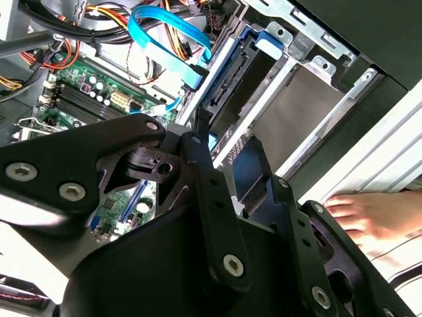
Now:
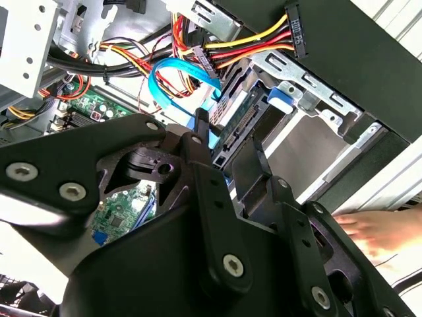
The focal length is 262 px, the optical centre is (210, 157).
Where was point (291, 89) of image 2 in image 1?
[280, 32]
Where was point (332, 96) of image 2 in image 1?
[324, 36]
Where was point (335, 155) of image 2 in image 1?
[329, 108]
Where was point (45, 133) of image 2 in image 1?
[34, 108]
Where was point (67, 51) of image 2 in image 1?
[53, 12]
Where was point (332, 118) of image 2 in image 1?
[325, 66]
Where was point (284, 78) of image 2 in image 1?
[272, 14]
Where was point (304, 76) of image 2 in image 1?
[293, 12]
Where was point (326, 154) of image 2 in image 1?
[320, 112]
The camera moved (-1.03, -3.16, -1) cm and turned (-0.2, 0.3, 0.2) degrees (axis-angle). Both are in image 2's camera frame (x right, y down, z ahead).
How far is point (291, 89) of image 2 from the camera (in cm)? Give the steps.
Match in image 1: (280, 32)
Lens distortion: small
Corrected for the turn = (280, 32) rotated by (0.2, -0.3, -0.2) degrees = (278, 31)
Parallax in y = 31 - 89 = -58 px
Pixels from centre = 31 - 157 = -126 px
Depth = (focal length * move down - pixels from centre * move ahead) / parallax = (262 * (-3.16) - (-126) * (-1)) / (-58) = (-827.92 - 126) / (-58) = -953.92 / (-58) = 16.4 cm
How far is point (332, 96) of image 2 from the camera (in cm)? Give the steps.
Match in image 1: (324, 36)
Lens distortion: small
Corrected for the turn = (324, 36) rotated by (0.2, -0.3, -0.2) degrees = (322, 35)
Parallax in y = 35 - 96 = -61 px
Pixels from centre = 35 - 157 = -122 px
Depth = (focal length * move down - pixels from centre * move ahead) / parallax = (262 * (-3.16) - (-122) * (-1)) / (-61) = (-827.92 - 122) / (-61) = -949.92 / (-61) = 15.6 cm
